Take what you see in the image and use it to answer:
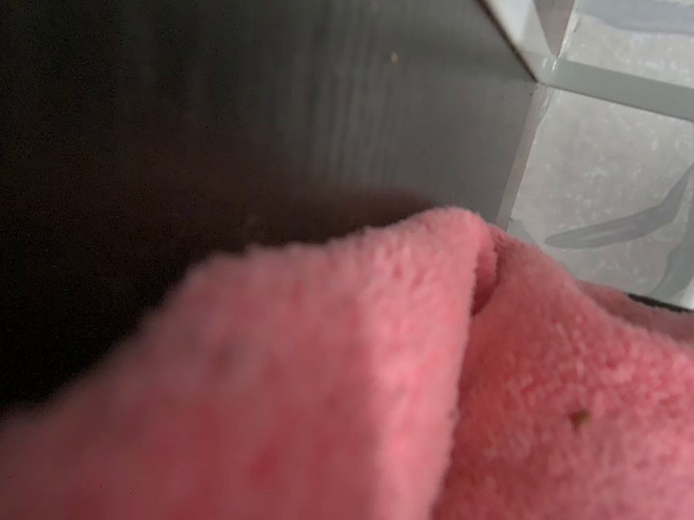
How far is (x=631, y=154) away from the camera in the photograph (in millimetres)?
333

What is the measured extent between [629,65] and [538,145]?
0.327 feet

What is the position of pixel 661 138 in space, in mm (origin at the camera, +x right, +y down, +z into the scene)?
(284, -102, 317)

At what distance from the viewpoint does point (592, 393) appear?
0.193 ft

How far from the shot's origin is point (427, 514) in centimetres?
6.5

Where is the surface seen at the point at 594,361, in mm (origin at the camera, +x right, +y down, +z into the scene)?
(40, 15, 60)

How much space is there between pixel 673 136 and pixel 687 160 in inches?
0.94

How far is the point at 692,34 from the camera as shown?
28.6cm

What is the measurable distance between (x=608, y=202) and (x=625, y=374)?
14.58 inches

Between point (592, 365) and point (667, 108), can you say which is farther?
point (667, 108)

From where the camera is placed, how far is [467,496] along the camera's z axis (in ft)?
0.21

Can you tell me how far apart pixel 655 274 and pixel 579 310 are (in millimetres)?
385

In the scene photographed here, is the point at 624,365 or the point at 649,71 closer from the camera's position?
the point at 624,365

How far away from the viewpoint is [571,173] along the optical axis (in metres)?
0.36

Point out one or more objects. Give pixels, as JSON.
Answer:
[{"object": "pink cloth", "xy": [535, 402]}]

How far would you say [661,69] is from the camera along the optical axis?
304mm

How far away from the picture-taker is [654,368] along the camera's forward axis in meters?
0.06
